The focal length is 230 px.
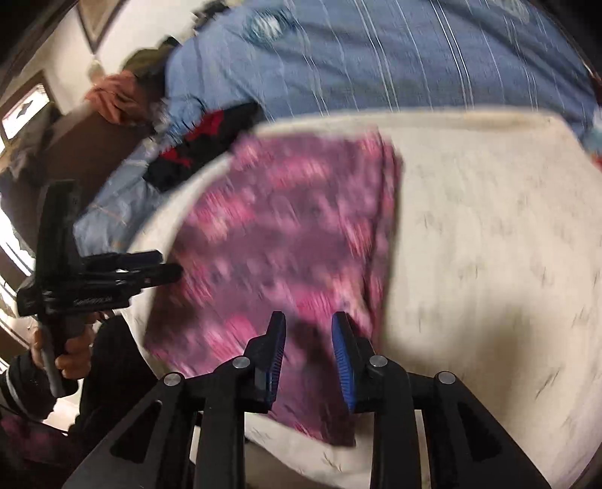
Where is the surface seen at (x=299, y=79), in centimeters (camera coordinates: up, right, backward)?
(37.6, -1.0, -39.2)

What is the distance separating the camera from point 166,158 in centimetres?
48.7

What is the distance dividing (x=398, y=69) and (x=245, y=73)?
355mm

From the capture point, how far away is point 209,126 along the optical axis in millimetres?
493

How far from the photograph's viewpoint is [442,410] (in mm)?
51

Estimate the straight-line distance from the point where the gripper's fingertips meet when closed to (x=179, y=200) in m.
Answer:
0.43

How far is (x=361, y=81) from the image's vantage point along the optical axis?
0.35 meters

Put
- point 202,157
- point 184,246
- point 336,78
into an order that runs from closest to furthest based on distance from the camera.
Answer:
point 184,246 < point 336,78 < point 202,157

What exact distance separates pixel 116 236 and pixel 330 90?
563 millimetres

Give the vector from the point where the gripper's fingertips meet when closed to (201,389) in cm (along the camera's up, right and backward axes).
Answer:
(-1.1, -3.8, 6.3)

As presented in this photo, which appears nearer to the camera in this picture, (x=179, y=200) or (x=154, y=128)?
(x=179, y=200)

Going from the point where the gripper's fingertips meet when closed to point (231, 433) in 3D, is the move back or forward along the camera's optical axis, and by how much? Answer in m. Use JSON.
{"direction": "back", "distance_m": 0.083}

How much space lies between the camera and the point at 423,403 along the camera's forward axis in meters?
0.06

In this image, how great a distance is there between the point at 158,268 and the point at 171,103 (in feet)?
2.29

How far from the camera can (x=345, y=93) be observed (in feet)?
1.23

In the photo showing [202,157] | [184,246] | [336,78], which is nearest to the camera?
[184,246]

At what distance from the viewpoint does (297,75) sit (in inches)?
15.28

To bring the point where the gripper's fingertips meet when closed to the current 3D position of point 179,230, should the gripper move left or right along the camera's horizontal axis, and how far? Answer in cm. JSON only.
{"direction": "left", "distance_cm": 14.3}

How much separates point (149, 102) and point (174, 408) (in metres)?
0.94

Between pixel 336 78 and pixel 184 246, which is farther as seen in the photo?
pixel 336 78

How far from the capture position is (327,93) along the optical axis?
1.281 feet

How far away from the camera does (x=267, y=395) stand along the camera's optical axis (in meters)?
0.07

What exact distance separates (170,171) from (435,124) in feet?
1.92

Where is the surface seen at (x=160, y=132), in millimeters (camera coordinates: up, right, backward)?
(419, -490, -594)

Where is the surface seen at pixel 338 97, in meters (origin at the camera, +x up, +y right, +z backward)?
(0.319, 0.069, -0.389)

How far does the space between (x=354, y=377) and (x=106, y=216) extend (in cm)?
63.3

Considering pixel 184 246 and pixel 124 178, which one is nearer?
pixel 184 246
